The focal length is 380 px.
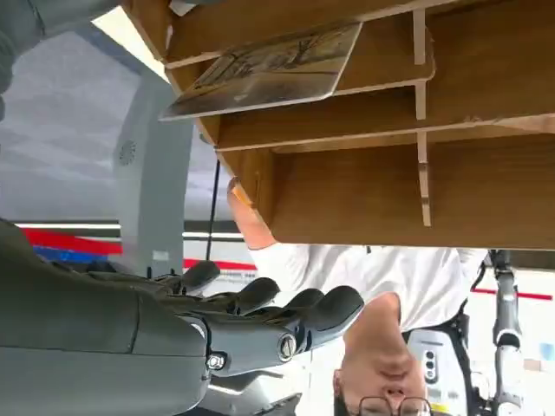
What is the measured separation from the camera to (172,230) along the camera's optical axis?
4.259ft

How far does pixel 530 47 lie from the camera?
0.494 feet

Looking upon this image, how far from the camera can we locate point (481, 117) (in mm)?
149

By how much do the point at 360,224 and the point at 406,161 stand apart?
0.153 ft

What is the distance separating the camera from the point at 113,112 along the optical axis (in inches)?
86.24

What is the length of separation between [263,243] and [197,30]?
0.53 metres

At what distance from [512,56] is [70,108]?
2.48m

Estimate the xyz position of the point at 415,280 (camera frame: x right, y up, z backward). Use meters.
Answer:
(0.298, -0.158, -0.838)

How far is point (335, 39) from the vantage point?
120mm

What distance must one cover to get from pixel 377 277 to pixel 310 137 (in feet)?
2.27

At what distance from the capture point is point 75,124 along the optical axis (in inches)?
94.19

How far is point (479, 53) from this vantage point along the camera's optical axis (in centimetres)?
15.7

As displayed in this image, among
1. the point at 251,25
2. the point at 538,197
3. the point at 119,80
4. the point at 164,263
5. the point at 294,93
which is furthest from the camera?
the point at 119,80

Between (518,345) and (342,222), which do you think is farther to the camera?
(518,345)

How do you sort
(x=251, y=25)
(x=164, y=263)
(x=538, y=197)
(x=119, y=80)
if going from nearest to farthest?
(x=251, y=25)
(x=538, y=197)
(x=164, y=263)
(x=119, y=80)

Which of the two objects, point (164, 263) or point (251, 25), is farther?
point (164, 263)

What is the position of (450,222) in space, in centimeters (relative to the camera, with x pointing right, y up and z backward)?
(9.5, -0.8, -21.5)

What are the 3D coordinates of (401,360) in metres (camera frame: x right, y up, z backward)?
(0.229, -0.287, -0.716)

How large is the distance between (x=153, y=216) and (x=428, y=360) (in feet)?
4.34

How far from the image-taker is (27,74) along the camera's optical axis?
178.7 cm

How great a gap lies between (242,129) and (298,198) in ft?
0.25

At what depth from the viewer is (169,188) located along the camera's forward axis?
1319 mm

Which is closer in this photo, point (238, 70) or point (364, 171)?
point (238, 70)
